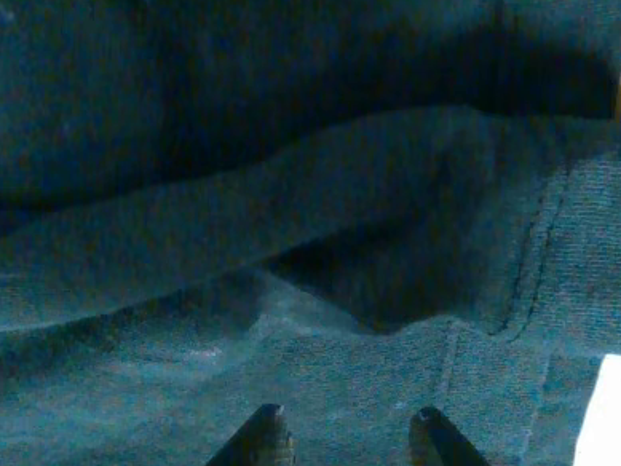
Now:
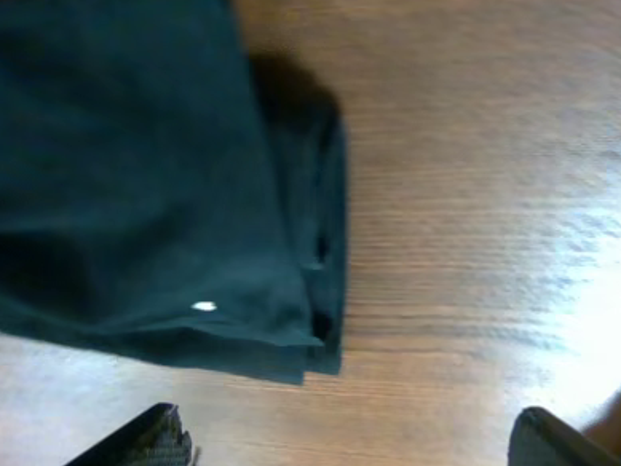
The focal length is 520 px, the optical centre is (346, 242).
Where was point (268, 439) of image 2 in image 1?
out of view
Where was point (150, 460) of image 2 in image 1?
on the gripper
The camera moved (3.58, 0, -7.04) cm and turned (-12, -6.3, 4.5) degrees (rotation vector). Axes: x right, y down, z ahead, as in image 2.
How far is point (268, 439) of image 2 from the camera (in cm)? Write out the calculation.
Same point in image 1: out of view, so can't triangulate
Estimated depth ≈ 27.2 cm
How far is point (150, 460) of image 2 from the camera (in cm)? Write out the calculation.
Same point in image 1: it moves with the camera, so can't triangulate
Estimated depth ≈ 8.1 cm
